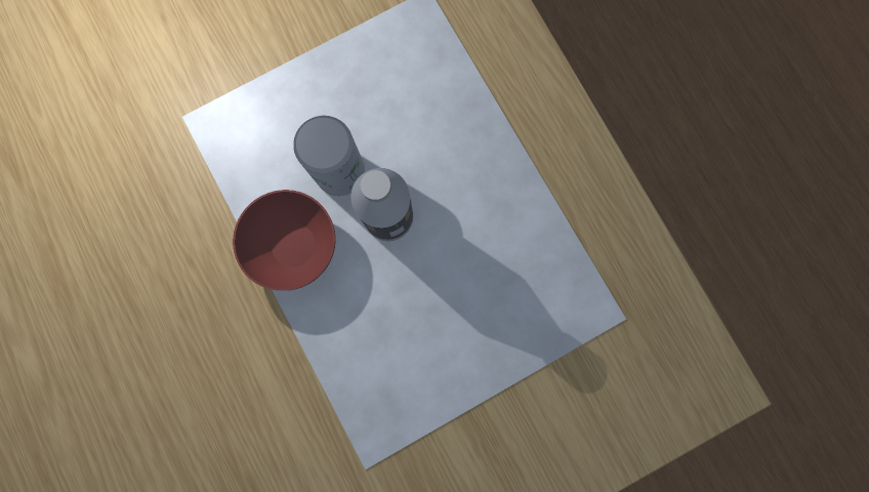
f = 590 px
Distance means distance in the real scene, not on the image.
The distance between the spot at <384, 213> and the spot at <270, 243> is 205mm.
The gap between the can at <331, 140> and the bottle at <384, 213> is 22mm.
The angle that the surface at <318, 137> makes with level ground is 0°.
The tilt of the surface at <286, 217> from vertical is 51°.
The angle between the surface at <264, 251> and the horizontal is 39°.
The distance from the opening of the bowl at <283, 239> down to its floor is 48mm.
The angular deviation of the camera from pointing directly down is 8°.
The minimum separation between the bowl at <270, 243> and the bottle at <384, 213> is 34mm.
